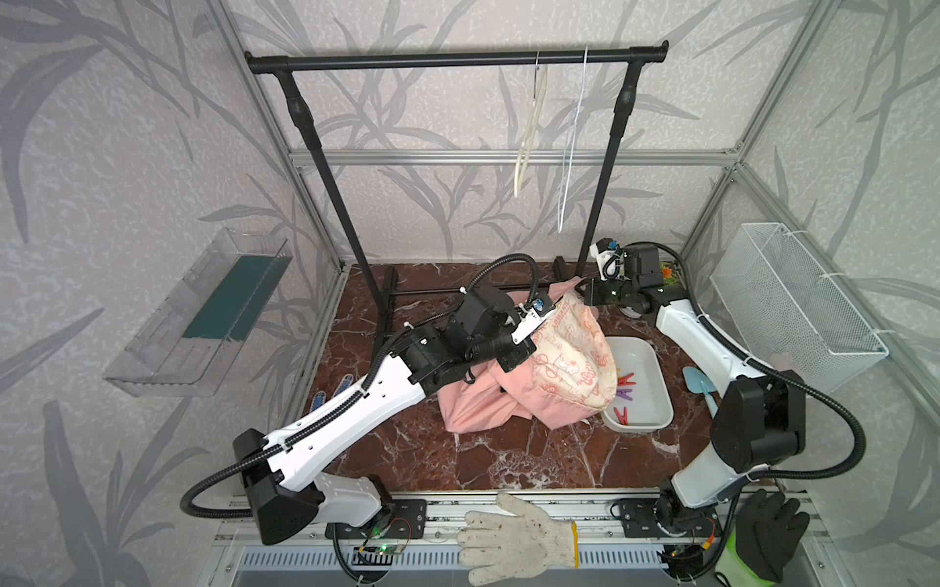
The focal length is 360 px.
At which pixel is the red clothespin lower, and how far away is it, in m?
(622, 418), 0.879 m
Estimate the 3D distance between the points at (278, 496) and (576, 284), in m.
0.670
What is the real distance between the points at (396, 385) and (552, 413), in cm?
39.6
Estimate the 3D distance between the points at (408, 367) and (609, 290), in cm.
48.1
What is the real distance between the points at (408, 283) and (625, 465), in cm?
80.6
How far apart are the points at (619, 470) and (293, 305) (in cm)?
94.9
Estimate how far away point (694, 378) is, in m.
0.955
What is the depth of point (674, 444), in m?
0.852
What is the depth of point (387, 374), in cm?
45.4
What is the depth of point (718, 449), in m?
0.500
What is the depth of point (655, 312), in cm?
62.6
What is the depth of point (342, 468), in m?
0.820
